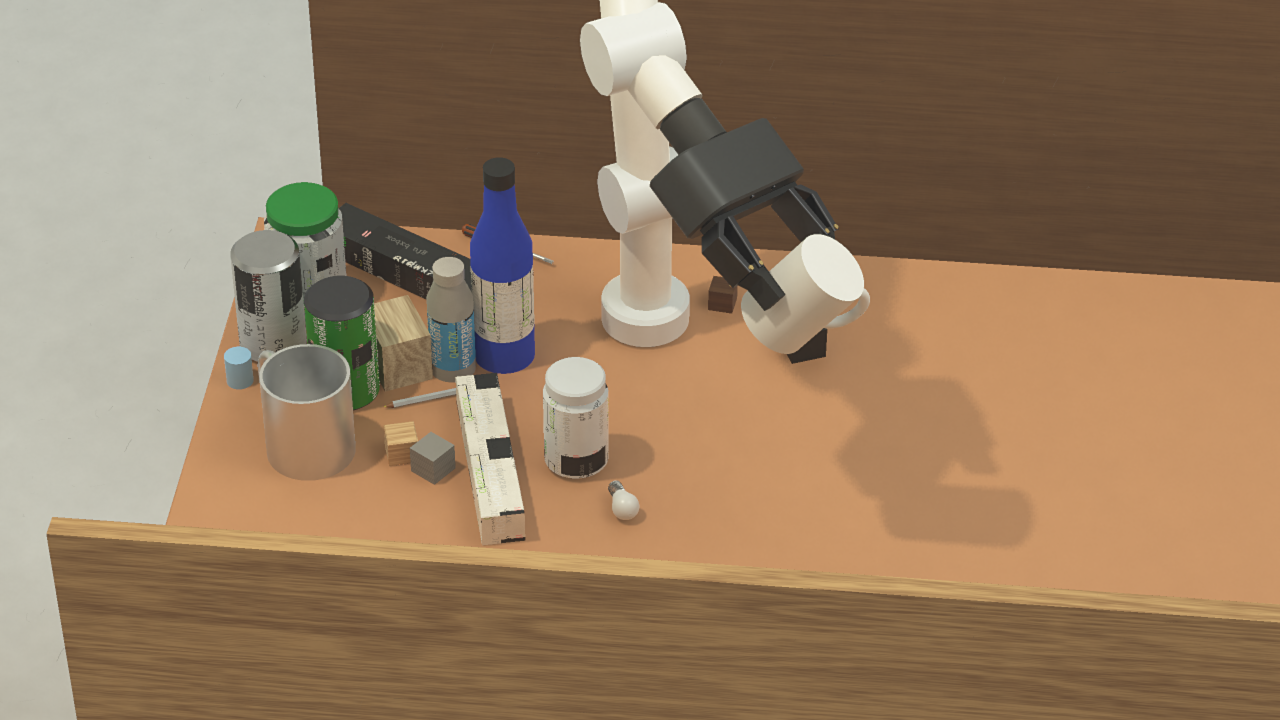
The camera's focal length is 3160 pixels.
Tell me the width of the can at pixel (268, 292) in the real world. Answer: About 0.06 metres
Do you think the cube at pixel (721, 296) or the mug at pixel (808, 295) is closer to the camera? Answer: The mug
What depth does the camera see the can at pixel (268, 292) at? Answer: About 3.03 metres
How long is the can at pixel (268, 292) physically? Answer: About 0.12 metres
